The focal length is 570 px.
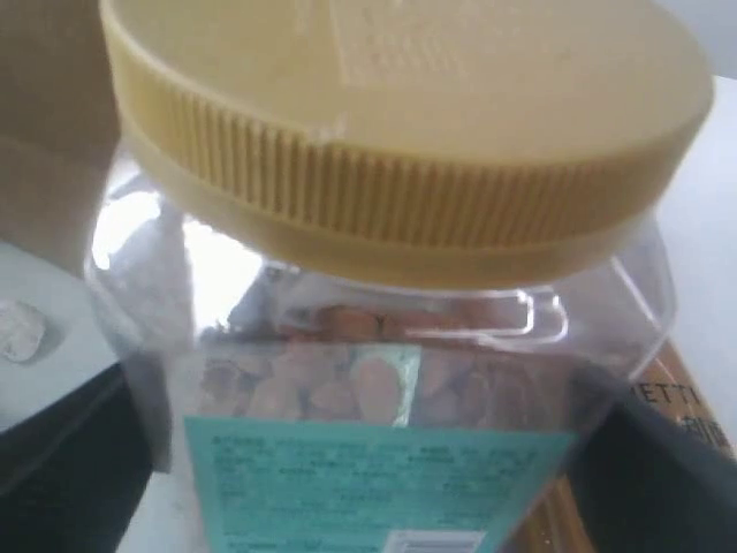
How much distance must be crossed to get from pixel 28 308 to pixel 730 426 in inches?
11.18

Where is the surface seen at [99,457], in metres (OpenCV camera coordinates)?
(-0.038, 0.029, 0.081)

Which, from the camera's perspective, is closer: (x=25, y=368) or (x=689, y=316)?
(x=25, y=368)

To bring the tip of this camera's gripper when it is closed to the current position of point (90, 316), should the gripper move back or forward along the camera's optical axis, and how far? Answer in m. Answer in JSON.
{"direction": "forward", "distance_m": 0.112}

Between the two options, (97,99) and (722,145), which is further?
(722,145)

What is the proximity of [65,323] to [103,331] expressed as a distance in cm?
1.6

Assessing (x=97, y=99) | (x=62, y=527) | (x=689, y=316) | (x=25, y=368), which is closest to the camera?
(x=62, y=527)

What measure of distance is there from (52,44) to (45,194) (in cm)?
7.0

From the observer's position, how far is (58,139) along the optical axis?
7.24 inches

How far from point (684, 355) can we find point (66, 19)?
26.8 cm

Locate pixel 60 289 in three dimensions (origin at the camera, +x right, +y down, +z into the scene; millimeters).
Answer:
(-129, 16, 241)

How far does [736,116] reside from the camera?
0.44 meters

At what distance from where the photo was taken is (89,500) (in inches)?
2.59

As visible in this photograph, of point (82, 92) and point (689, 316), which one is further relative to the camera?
point (689, 316)

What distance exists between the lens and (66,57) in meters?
0.16

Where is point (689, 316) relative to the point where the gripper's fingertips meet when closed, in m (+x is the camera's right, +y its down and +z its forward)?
(0.155, -0.001, 0.156)

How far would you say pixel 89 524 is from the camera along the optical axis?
0.06 m

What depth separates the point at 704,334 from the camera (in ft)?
0.88

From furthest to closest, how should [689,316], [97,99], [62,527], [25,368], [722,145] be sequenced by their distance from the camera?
1. [722,145]
2. [689,316]
3. [25,368]
4. [97,99]
5. [62,527]

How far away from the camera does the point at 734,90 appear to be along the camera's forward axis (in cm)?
48.3

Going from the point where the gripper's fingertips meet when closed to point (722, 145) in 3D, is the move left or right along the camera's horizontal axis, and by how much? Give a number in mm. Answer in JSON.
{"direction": "right", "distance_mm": 253}

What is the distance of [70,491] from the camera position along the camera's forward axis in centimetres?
6.8

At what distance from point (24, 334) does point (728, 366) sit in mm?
293

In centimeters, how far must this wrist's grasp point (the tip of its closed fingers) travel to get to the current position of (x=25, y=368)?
15.6

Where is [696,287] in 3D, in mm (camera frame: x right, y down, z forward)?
(167, 18, 292)

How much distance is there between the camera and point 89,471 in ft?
0.25
